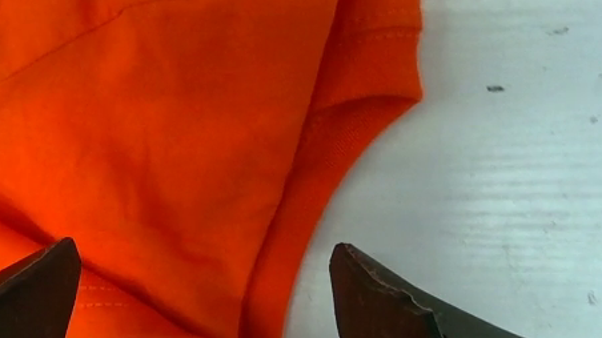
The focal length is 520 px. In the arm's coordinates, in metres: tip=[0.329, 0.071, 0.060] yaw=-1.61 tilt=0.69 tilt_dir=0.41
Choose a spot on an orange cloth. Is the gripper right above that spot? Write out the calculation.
Orange cloth: at (147, 68)
Where the gripper would land: (243, 217)
Gap right in the picture ≈ -0.031 m
Gap up in the picture ≈ 0.050 m
Picture right, in the arm's axes = (cos(yaw), sin(yaw)) = (cos(-1.61), sin(-1.61)) = (-0.039, -0.999)
Picture up, in the arm's axes = (-sin(yaw), cos(yaw)) = (0.999, -0.039)
Move = gap right × picture right + gap up × picture up = -0.031 × (-0.039, -0.999) + 0.050 × (0.999, -0.039) = (0.051, 0.029) m
Goal = tip + move = (0.329, 0.071) + (0.051, 0.029) = (0.380, 0.100) m
Length of the move = √(0.051² + 0.029²) = 0.059 m
Lined up (within 0.02 m)? 0.059 ≥ 0.02, so no
